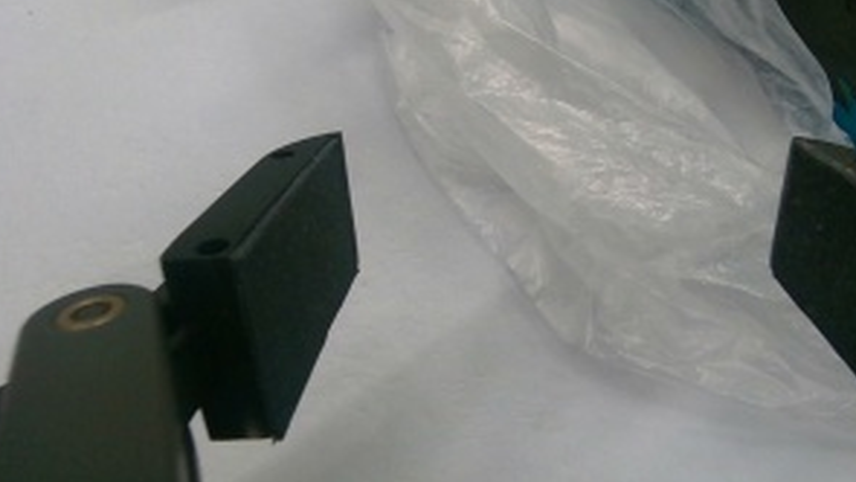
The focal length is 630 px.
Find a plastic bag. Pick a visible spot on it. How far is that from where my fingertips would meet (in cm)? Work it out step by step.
Where the fingertips would meet: at (578, 203), depth: about 11.2 cm
Plastic bag: at (610, 76), depth: about 18.3 cm
Ahead = object depth - fingertip depth = 18.3 - 11.2 = 7.1 cm
Right of the fingertips: about 1.6 cm
Down from the fingertips: about -3.5 cm
Total distance = sqrt(ahead^2 + right^2 + down^2) = sqrt(7.1^2 + 1.6^2 + (-3.5)^2) = 8.1 cm
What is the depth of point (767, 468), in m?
0.14
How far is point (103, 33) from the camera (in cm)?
18.5
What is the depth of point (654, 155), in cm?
17.4
